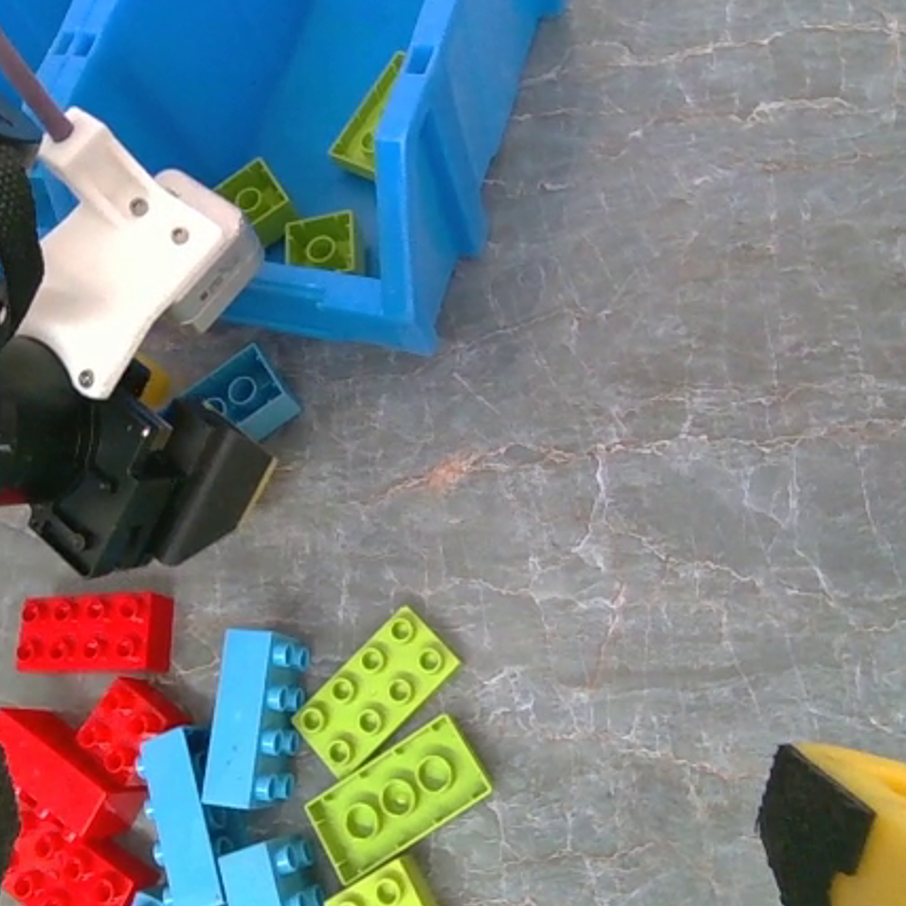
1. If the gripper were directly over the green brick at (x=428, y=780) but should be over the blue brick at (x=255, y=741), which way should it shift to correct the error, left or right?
left
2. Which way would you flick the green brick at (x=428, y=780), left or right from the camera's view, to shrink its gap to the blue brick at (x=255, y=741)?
left
